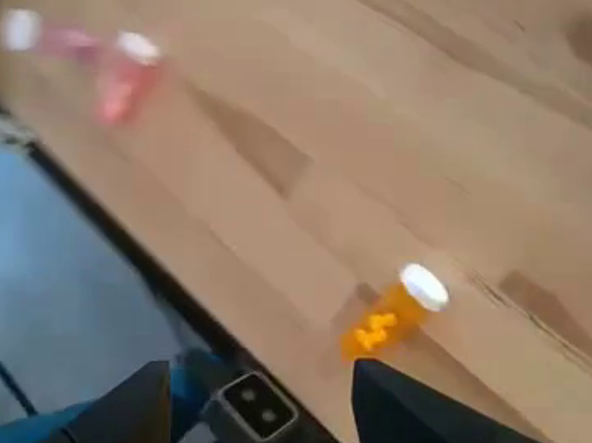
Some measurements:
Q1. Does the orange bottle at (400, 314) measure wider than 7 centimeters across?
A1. no

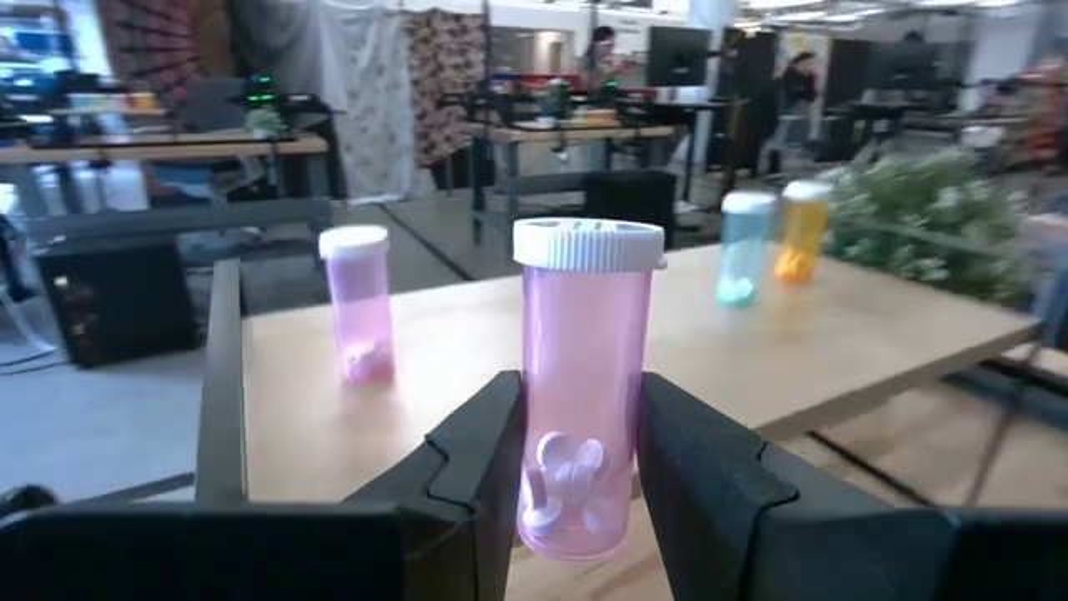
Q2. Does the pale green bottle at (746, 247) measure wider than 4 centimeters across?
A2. no

